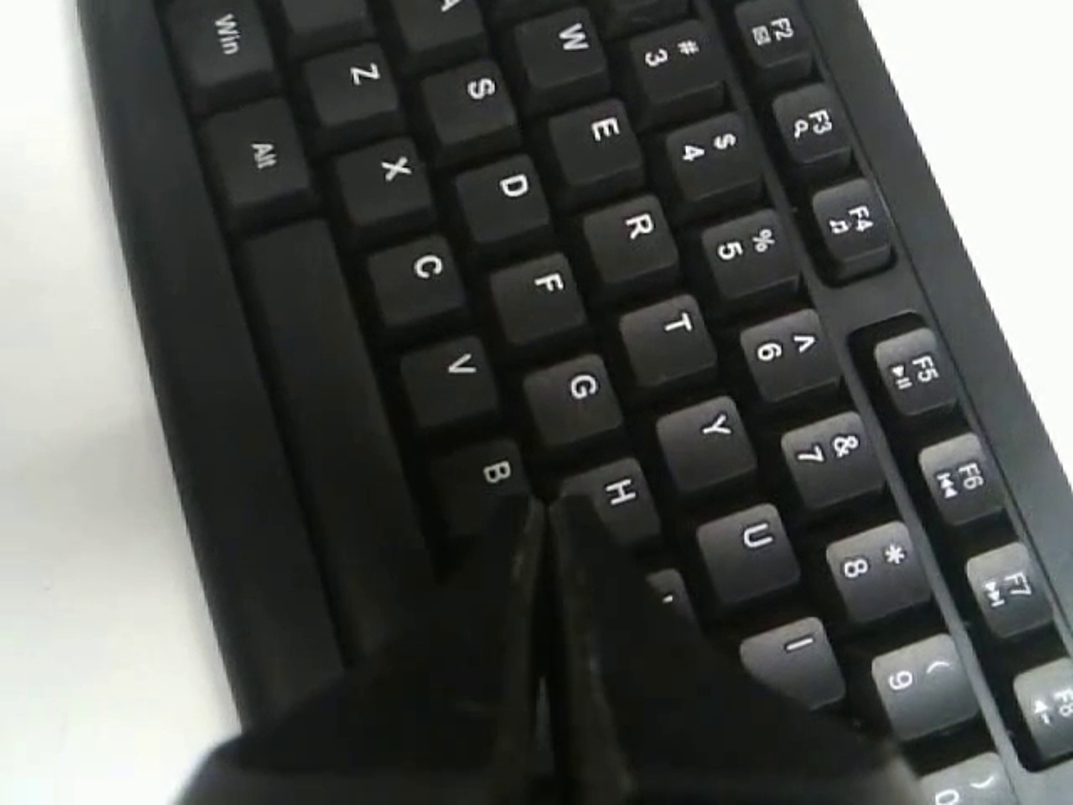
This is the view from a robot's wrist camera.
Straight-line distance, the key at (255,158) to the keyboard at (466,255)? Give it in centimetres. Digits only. 4
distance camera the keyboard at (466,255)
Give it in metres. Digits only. 0.15
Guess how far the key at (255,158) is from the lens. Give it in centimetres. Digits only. 15
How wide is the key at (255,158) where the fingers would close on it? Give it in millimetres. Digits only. 16
